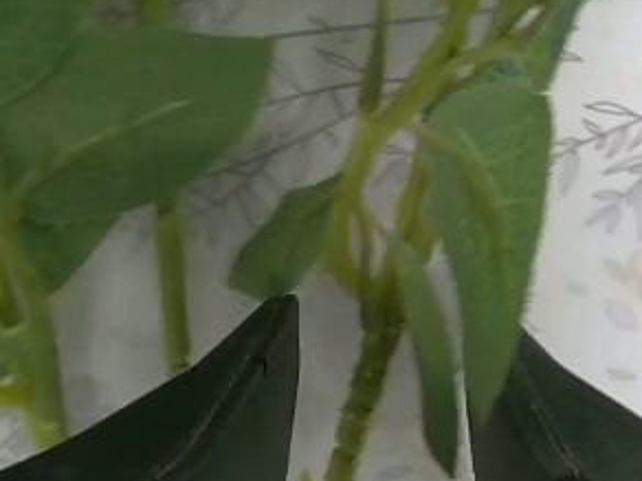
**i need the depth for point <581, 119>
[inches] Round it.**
6 inches

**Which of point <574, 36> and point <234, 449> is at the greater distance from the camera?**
point <574, 36>

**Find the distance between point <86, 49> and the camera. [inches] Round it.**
5 inches

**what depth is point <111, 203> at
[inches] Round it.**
5 inches

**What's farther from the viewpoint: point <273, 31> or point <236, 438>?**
point <273, 31>

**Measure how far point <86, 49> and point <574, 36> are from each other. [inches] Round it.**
3 inches

